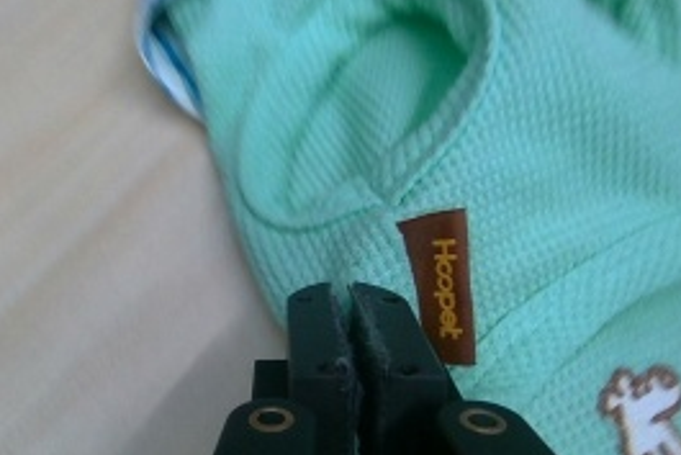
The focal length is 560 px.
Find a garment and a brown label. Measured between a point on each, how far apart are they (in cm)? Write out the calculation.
Garment: at (600, 116), depth ~ 12.3 cm
Brown label: at (435, 232), depth ~ 10.6 cm
Difference across the image ~ 4.9 cm
Depth difference = 12.3 - 10.6 = 1.7 cm
Distance = sqrt(difference across the image**2 + depth difference**2) = sqrt(4.9**2 + 1.7**2) = 5.2 cm
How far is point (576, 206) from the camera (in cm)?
11.8
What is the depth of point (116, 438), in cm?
12.0
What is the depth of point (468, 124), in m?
0.115
